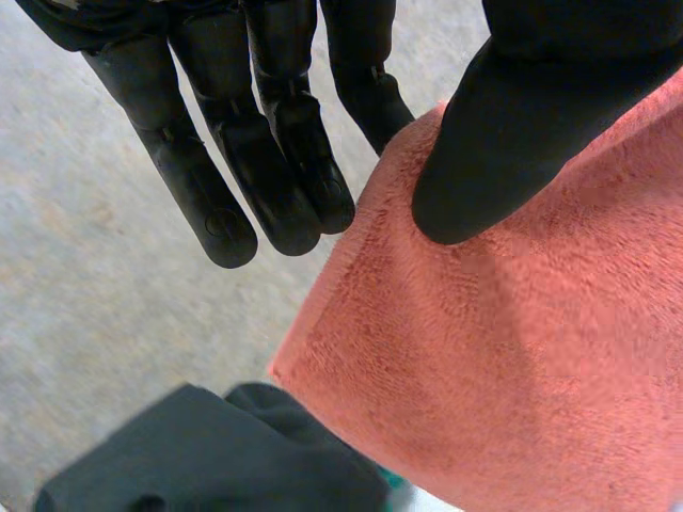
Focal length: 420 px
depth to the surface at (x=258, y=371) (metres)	0.66
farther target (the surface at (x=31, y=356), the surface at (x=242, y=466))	surface at (x=31, y=356)
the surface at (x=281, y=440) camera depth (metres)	0.26
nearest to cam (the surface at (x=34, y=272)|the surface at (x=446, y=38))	surface at (x=34, y=272)
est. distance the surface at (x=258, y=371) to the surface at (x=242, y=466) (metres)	0.43
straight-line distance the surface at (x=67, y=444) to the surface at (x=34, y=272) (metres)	0.24
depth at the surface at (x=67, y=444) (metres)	0.57
